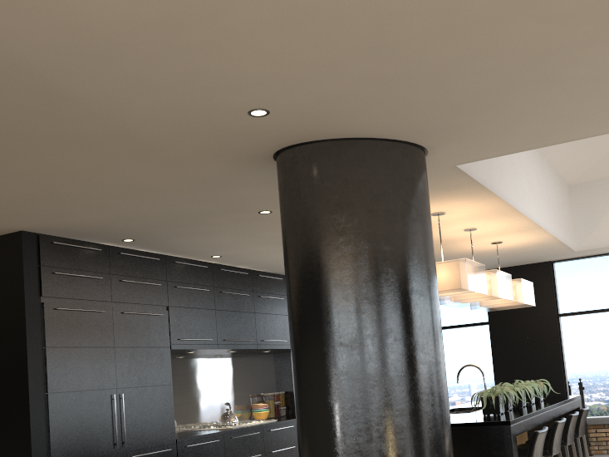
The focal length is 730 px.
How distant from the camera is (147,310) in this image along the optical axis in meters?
6.53

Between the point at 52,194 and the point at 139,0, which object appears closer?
the point at 139,0

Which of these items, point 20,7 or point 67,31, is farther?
point 67,31

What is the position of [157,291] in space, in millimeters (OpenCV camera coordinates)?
(-1328, 572, 6694)

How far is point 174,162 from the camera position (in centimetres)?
422

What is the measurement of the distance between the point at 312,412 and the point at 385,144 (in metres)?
1.50

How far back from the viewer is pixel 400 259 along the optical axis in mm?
3951

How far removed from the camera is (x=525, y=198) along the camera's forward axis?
6478mm

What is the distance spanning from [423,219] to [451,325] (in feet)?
20.1

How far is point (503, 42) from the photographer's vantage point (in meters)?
3.00

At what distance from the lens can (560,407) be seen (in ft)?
21.4

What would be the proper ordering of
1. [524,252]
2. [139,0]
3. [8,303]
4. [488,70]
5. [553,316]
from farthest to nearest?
[553,316] > [524,252] > [8,303] > [488,70] > [139,0]

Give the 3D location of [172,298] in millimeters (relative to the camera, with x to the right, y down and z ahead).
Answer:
(-1225, 656, 6857)

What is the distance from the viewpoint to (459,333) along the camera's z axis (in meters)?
9.86

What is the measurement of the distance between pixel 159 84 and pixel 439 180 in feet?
7.86

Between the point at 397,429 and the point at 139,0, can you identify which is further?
the point at 397,429

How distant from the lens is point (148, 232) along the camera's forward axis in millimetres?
5934

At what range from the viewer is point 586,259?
30.2ft

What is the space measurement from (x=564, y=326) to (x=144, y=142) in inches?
274

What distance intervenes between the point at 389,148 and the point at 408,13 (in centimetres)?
140

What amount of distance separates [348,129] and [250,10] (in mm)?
1335

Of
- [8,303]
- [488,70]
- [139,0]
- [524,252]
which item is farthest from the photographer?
[524,252]

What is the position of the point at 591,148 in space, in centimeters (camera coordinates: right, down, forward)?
(308, -86, 785)
